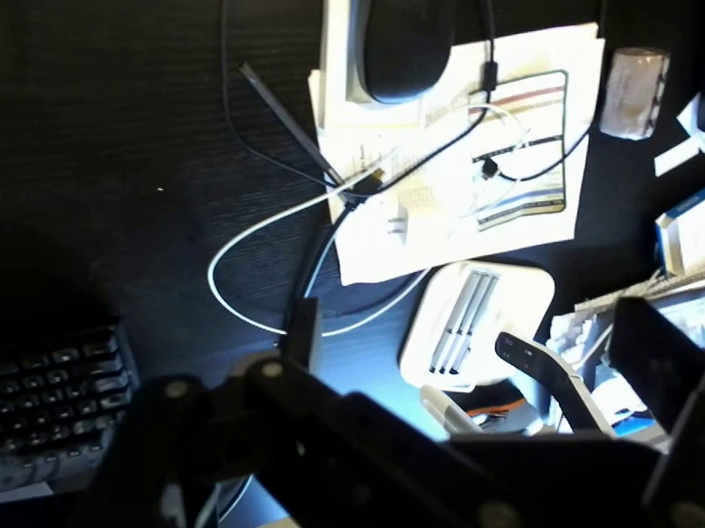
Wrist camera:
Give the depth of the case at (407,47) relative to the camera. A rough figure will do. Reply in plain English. The estimated depth of the case at (407,47) from the camera is 44 centimeters.
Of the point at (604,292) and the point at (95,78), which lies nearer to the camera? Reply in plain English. When the point at (604,292) and the point at (95,78) are compared by distance to the camera, the closer is the point at (95,78).
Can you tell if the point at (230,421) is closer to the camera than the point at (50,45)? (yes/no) yes
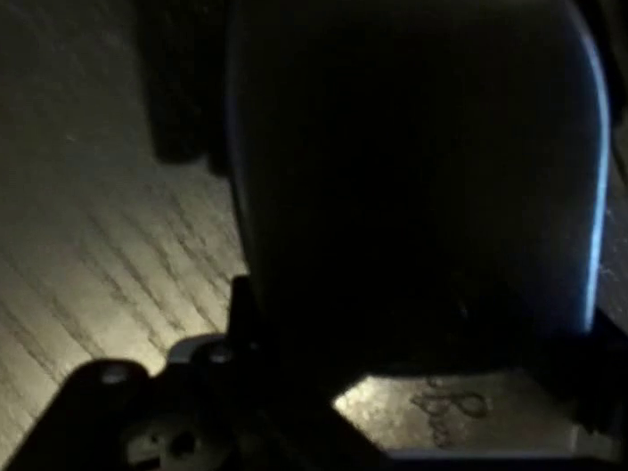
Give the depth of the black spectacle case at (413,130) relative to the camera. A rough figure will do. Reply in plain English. The estimated depth of the black spectacle case at (413,130) from the camera is 12 centimeters.
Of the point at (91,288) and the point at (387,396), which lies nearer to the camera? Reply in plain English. When the point at (91,288) and the point at (387,396) are compared by distance to the camera, the closer is the point at (387,396).
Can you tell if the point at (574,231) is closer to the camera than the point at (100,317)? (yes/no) yes
